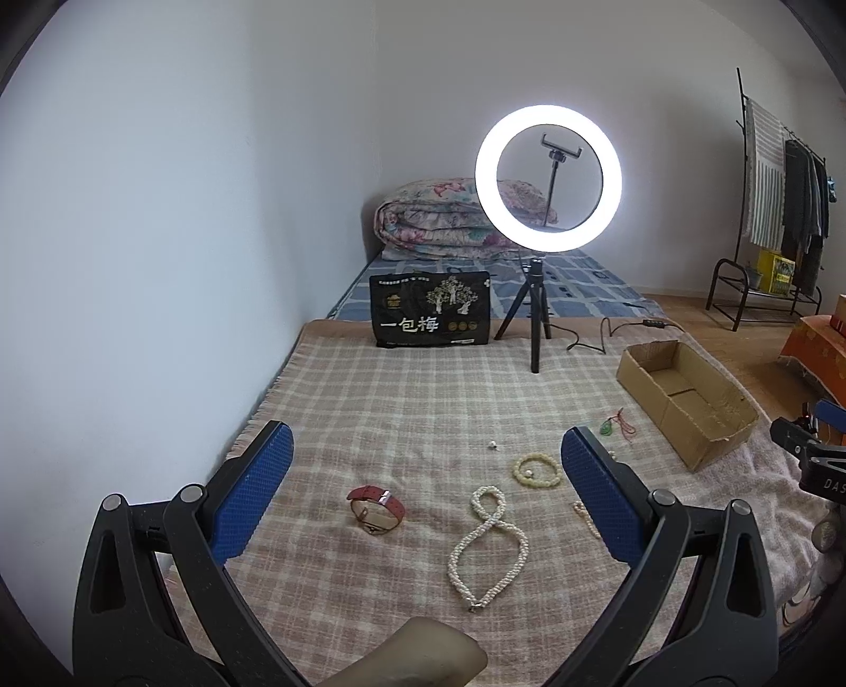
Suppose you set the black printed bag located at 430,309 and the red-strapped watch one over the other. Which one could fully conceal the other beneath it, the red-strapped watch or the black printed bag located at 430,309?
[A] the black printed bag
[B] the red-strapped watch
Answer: [A]
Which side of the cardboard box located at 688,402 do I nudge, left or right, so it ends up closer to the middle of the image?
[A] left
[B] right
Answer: [B]
